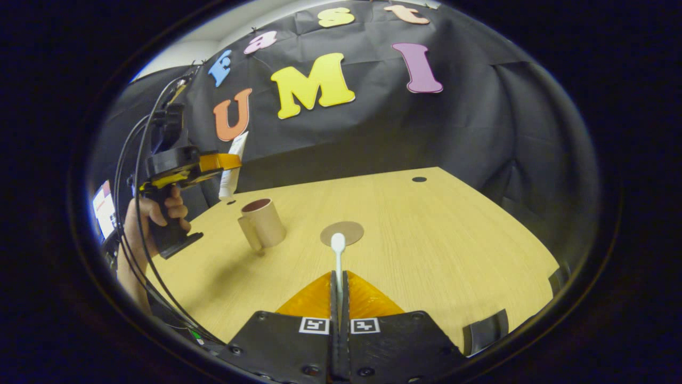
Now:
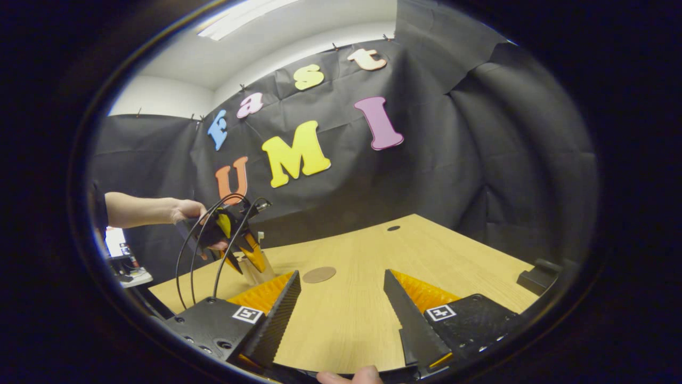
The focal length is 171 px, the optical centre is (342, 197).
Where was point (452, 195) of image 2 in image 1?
[479, 159]
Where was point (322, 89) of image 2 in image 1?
[351, 28]
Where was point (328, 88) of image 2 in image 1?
[359, 28]
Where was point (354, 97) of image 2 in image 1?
[390, 40]
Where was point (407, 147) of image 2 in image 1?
[443, 98]
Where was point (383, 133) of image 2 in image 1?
[422, 77]
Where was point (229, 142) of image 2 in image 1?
[232, 77]
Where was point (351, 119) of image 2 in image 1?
[385, 57]
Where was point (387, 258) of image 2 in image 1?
[424, 218]
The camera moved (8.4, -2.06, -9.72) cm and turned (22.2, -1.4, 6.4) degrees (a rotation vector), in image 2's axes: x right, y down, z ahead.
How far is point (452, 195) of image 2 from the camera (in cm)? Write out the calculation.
Same point in image 1: (479, 159)
Lens distortion: too large to triangulate
Depth by eye: about 65.5 cm
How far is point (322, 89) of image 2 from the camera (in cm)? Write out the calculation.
Same point in image 1: (351, 28)
Lens distortion: too large to triangulate
Depth by eye: about 84.6 cm
